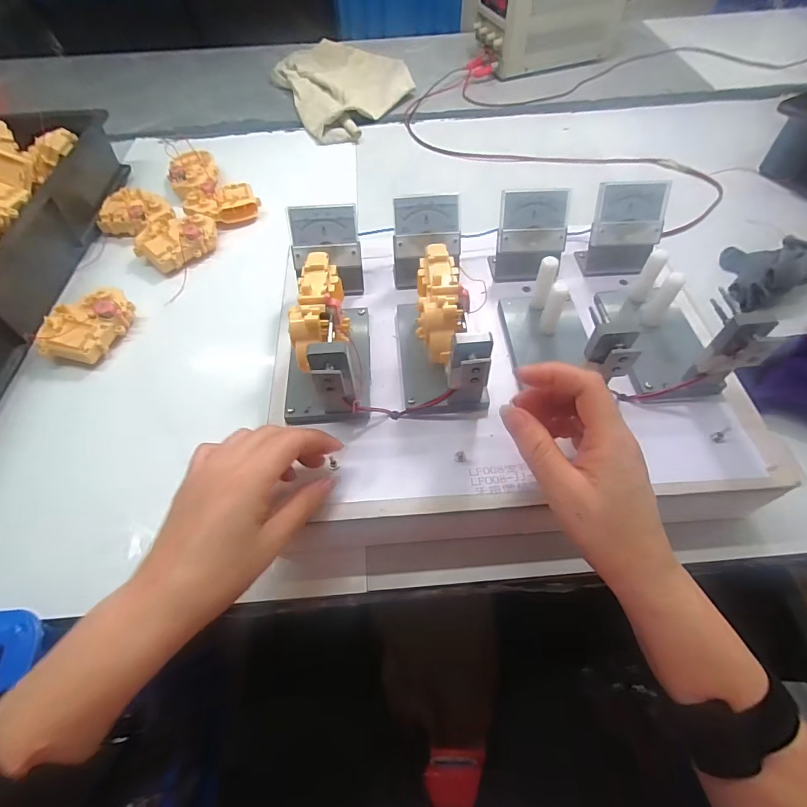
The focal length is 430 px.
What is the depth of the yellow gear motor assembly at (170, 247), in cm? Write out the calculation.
Edge pixels: (134, 244), (217, 244)
Physical size ≈ 11.1 cm
Size in the image = 217 - 134 = 83 px
Distance = focal length * physical size / size in the image = 430 * 11.1 / 83 = 57.5 cm
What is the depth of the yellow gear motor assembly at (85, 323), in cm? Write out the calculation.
Edge pixels: (120, 290), (54, 360)
Physical size ≈ 10.8 cm
Size in the image = sqrt((120 - 54)^2 + (360 - 290)^2) = 96 px
Distance = focal length * physical size / size in the image = 430 * 10.8 / 96 = 48.4 cm
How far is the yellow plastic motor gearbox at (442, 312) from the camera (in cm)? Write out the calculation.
Edge pixels: (442, 244), (442, 365)
Physical size ≈ 9.4 cm
Size in the image = 365 - 244 = 121 px
Distance = focal length * physical size / size in the image = 430 * 9.4 / 121 = 33.4 cm
